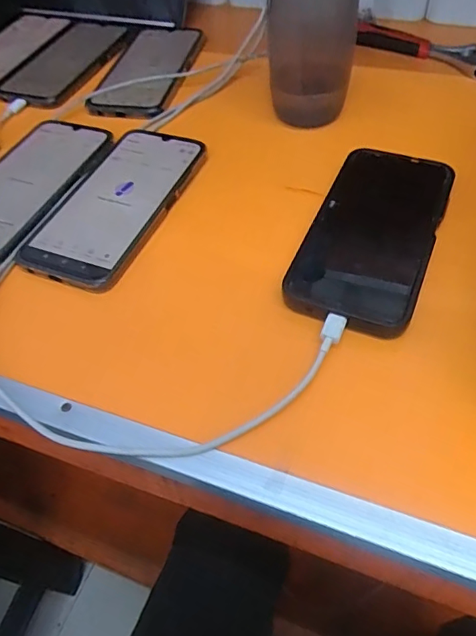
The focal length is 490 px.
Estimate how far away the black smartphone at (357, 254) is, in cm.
33.7
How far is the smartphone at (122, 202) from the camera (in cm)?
38.2
